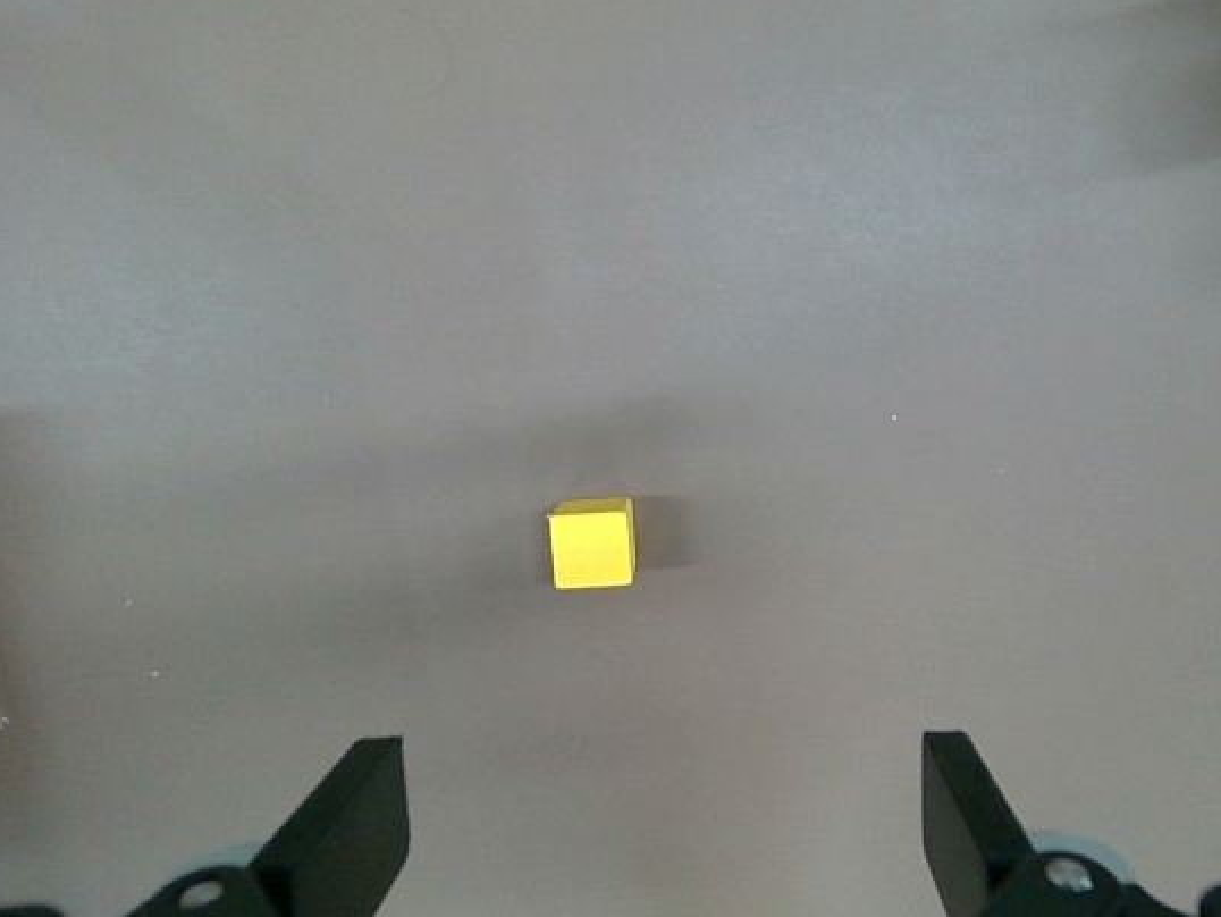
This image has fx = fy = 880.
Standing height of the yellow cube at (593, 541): 5.0 cm
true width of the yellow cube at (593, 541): 5.3 cm
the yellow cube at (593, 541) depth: 56.1 cm
